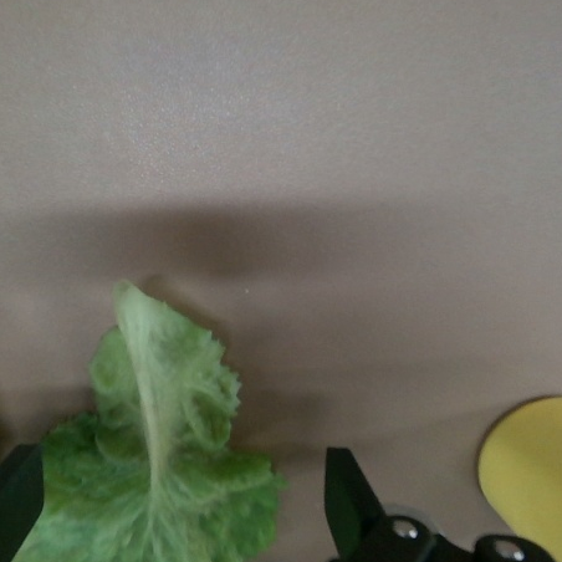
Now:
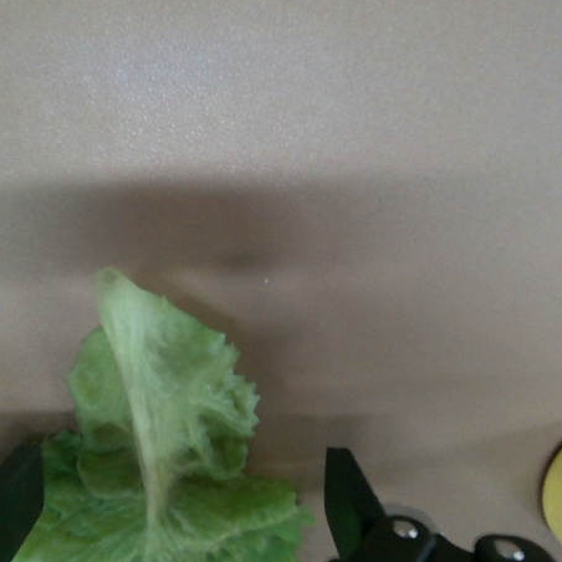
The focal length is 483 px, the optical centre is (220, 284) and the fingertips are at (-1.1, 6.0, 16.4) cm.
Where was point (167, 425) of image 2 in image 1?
[167, 403]
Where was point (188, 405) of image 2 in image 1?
[183, 388]
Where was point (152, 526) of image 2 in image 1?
[155, 487]
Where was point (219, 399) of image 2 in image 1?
[208, 384]
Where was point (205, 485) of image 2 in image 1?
[198, 454]
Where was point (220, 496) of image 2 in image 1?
[210, 464]
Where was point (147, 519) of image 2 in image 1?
[151, 481]
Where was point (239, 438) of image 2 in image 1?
[224, 416]
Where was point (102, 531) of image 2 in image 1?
[114, 493]
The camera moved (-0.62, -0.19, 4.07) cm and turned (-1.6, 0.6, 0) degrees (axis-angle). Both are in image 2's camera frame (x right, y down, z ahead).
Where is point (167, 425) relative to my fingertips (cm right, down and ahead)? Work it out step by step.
In image 1: (167, 403)
Lens distortion: small
With the camera's turn undone = (167, 403) rotated by (1.6, -0.6, 0) degrees = (162, 389)
Shift in y = 389 - 425 = -36 px
Pixels from centre = 389 - 284 = 105 px
Depth = (focal length * move down - pixels from centre * move ahead) / shift = (483 * (-0.19) - 105 * 4.07) / (-36) = (-91.77 - 427.35) / (-36) = -519.12 / (-36) = 14.4 cm
Right of the camera = (x - centre x) * depth / focal length = (167 - 220) * 14.4 / 483 = -1.6 cm
Down from the camera = (y - centre y) * depth / focal length = (425 - 284) * 14.4 / 483 = 4.2 cm
From the fingertips = (right, down, depth) - fingertips = (-1.6, 4.2, 14.4) - (-1.1, 6.0, 16.4) = (-0.5, -1.8, -2.0) cm
Between the fingers? no
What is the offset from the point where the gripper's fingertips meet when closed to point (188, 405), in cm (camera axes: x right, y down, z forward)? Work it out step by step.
In image 1: (183, 388)
Lens distortion: small
With the camera's turn undone = (183, 388) rotated by (1.6, -0.6, 0) degrees = (178, 374)
Shift in y = 374 - 405 = -31 px
Pixels from centre = 374 - 284 = 90 px
Depth = (focal length * move down - pixels from centre * move ahead) / shift = (483 * (-0.19) - 90 * 4.07) / (-31) = (-91.77 - 366.3) / (-31) = -458.07 / (-31) = 14.8 cm
Right of the camera = (x - centre x) * depth / focal length = (188 - 220) * 14.8 / 483 = -1.0 cm
Down from the camera = (y - centre y) * depth / focal length = (405 - 284) * 14.8 / 483 = 3.7 cm
From the fingertips = (right, down, depth) - fingertips = (-1.0, 3.7, 14.8) - (-1.1, 6.0, 16.4) = (0.1, -2.3, -1.6) cm
Between the fingers? no
